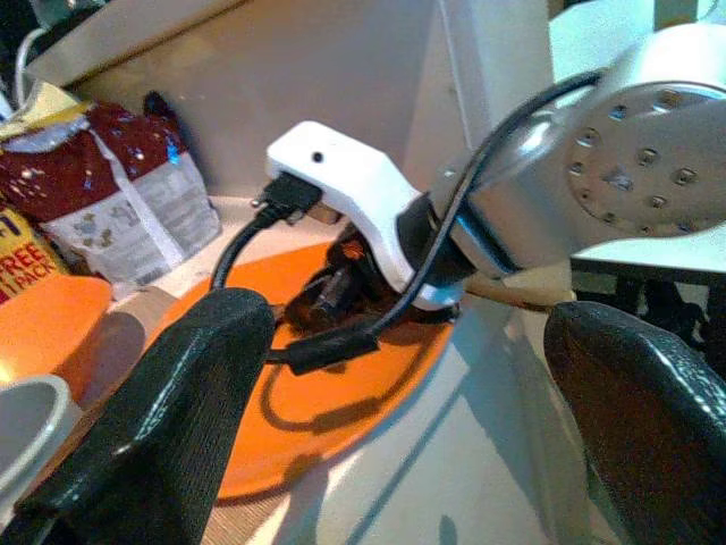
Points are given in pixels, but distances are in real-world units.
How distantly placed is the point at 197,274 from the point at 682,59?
1.341ft

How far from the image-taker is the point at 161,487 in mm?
61

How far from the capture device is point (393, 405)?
0.21 metres

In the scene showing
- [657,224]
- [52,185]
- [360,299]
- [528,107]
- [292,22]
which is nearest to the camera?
[657,224]

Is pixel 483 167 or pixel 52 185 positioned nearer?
pixel 483 167

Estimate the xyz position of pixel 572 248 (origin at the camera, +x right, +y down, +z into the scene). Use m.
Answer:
(0.072, -0.009, 0.164)

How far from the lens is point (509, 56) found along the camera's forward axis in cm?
26.2

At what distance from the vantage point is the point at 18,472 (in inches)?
6.23

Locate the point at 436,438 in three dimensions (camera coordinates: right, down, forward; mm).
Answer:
(42, 103, 289)

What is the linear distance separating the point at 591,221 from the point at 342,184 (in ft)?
0.31

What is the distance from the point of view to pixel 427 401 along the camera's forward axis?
9.86 inches

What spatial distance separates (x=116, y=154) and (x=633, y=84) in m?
0.45

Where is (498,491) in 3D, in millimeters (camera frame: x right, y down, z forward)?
(108, 180, 384)

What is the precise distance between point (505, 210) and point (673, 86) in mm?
62

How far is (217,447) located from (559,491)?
1.642ft

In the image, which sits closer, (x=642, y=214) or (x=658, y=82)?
(x=658, y=82)

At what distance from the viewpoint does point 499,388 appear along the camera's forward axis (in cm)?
34.3

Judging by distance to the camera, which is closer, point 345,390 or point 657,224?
point 657,224

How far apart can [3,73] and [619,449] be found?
2.449 feet

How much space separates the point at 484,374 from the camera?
321 mm

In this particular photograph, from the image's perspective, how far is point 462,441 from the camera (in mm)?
317

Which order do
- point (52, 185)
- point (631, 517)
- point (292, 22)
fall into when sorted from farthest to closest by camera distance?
point (52, 185)
point (292, 22)
point (631, 517)

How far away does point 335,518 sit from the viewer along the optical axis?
211mm
